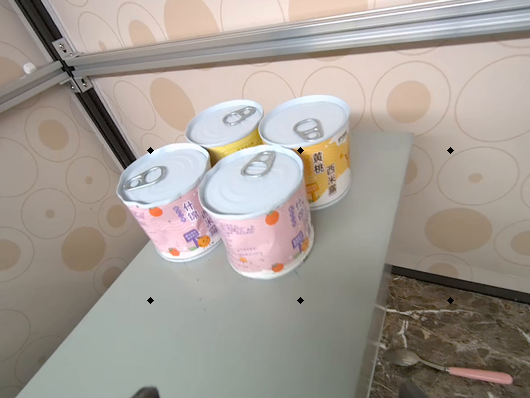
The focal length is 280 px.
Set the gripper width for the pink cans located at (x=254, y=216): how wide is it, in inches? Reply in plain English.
Edge to edge, the pink cans located at (x=254, y=216) spans 2.6 inches.

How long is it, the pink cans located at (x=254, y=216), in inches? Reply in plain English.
Measured along its longest side, the pink cans located at (x=254, y=216) is about 3.8 inches.

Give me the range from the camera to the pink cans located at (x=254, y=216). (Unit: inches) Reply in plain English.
The z-distance from the camera to the pink cans located at (x=254, y=216) is 6.8 inches.

